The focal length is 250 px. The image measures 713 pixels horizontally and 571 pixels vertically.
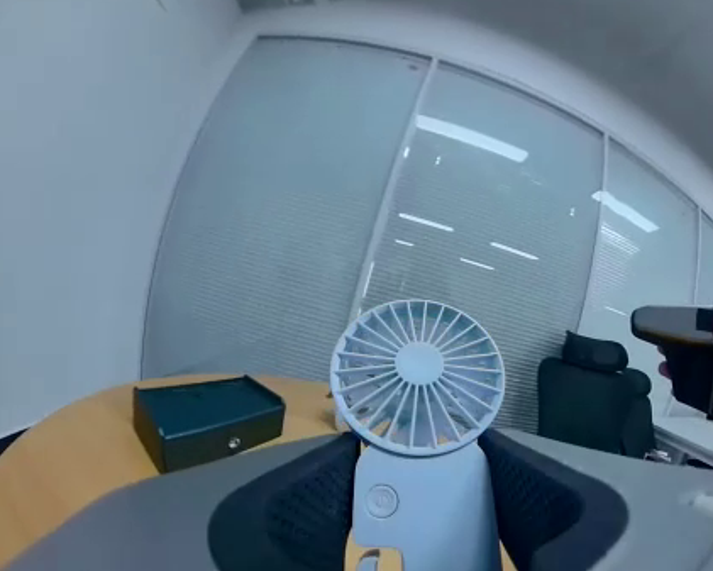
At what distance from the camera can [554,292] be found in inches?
39.96

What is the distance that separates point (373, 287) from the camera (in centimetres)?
113.4

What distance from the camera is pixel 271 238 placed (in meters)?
1.208

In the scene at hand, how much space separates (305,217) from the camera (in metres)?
1.192

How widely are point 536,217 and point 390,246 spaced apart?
75.2 cm

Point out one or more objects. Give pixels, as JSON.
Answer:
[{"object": "small pale-blue handheld fan", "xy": [414, 373]}]

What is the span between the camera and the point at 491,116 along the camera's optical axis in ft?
3.628

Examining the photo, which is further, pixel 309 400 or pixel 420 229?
pixel 420 229

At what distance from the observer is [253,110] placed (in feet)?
4.171

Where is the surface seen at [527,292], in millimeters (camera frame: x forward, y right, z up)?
(1037, 806, -26)

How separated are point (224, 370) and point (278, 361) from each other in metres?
0.301

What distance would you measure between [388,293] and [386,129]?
0.813 metres

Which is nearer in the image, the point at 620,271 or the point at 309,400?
the point at 309,400

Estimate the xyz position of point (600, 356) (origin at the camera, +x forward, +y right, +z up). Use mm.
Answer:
(792, 1079, -321)

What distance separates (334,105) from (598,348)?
5.825 ft

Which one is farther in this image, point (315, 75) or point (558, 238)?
point (315, 75)

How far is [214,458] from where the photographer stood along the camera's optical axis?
1.185ft

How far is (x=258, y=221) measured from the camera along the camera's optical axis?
1222mm
